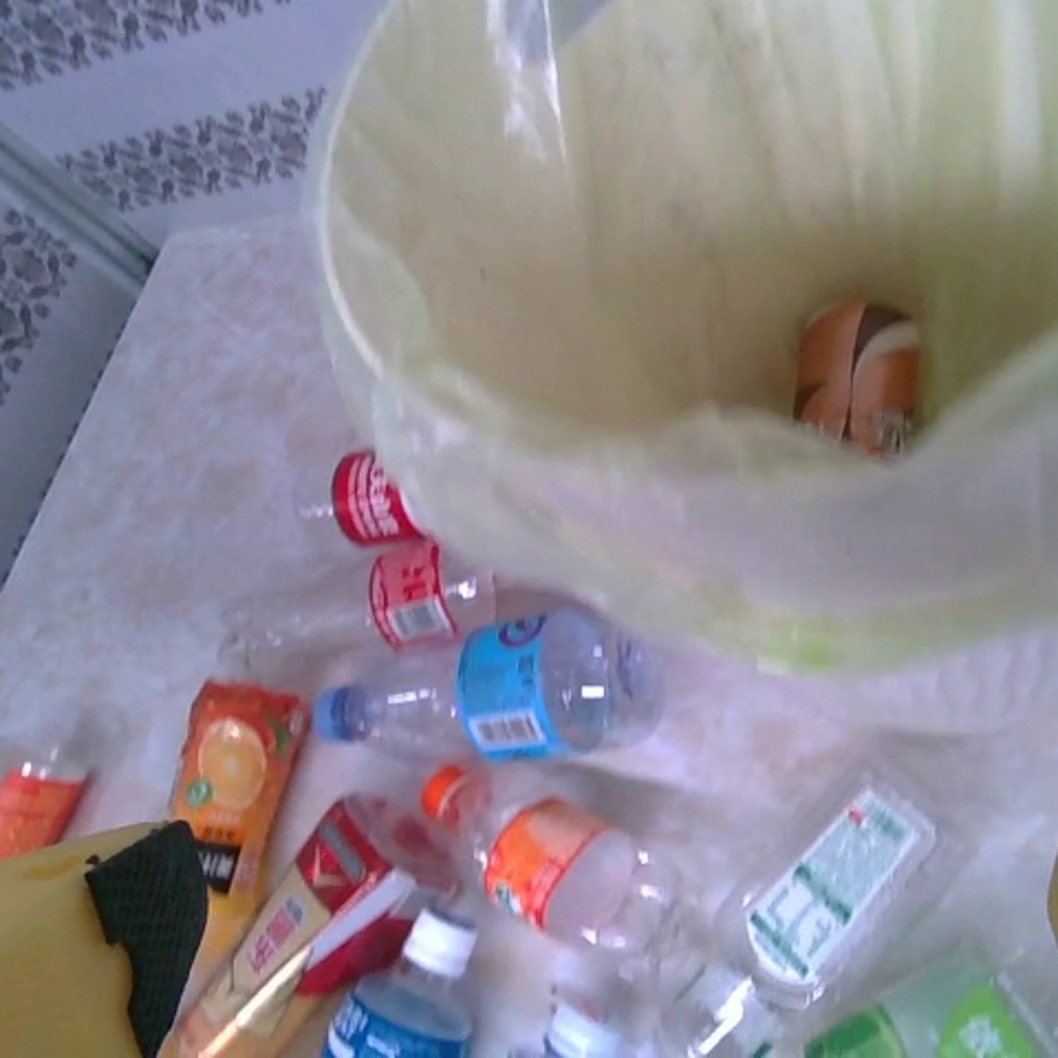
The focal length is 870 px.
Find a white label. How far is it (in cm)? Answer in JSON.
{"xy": [873, 847], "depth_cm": 33.0}
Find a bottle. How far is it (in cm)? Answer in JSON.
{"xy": [549, 865], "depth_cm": 38.1}
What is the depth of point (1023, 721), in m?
0.382
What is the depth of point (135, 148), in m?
0.736
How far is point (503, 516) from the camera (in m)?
0.164
